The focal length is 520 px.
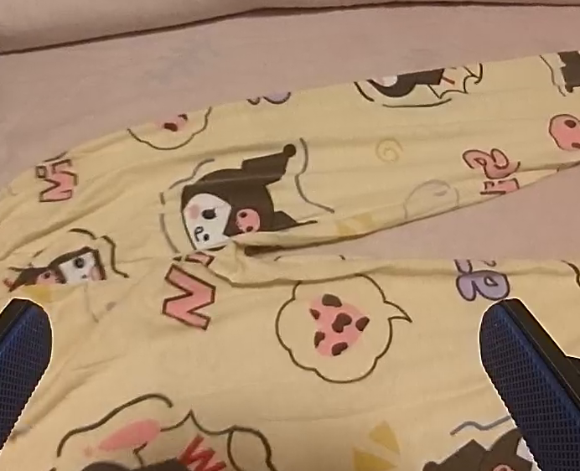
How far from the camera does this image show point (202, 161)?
443 mm

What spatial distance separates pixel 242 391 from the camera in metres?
0.34

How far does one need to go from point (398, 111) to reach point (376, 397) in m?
0.27

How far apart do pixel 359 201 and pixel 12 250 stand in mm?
290

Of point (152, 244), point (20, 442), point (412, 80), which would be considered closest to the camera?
point (20, 442)

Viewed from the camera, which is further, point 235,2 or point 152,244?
point 235,2

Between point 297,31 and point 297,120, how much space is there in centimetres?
14.4

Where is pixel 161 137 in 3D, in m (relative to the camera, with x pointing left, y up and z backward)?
(0.118, 0.089, -0.458)

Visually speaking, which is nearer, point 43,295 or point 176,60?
point 43,295

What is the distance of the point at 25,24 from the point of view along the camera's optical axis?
0.51 metres

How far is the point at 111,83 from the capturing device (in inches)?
19.85

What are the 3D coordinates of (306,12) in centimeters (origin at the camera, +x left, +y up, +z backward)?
(-2.1, 26.0, -56.7)

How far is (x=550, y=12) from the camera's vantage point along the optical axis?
0.58m

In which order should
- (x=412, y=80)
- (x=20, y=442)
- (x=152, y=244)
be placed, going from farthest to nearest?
(x=412, y=80) > (x=152, y=244) > (x=20, y=442)

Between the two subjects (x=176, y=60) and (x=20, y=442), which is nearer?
(x=20, y=442)

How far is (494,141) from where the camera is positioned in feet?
1.50

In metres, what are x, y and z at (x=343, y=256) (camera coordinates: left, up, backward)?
(-0.040, -0.016, -0.391)

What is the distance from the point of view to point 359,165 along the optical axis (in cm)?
44.1

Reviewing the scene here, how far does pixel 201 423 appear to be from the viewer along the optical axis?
0.32 m

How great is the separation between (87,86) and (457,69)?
1.300 feet

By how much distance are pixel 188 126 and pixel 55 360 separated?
0.24 m

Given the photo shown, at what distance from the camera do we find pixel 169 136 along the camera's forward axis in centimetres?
46.0

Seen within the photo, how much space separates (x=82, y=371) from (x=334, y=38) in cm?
42.5
